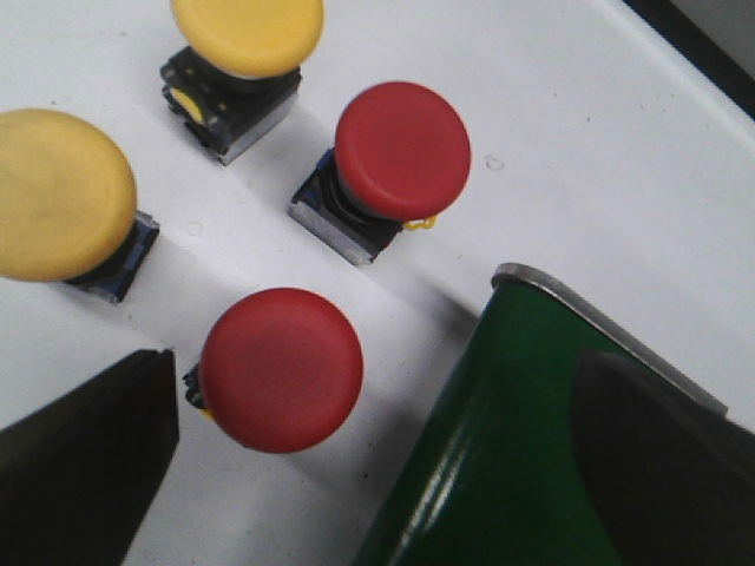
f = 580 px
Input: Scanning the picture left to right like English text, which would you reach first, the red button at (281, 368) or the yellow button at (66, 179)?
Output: The yellow button.
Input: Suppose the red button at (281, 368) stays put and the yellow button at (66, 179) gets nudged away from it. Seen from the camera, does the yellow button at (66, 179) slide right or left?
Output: Left.
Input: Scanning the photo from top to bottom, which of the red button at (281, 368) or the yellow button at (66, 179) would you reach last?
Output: The red button.
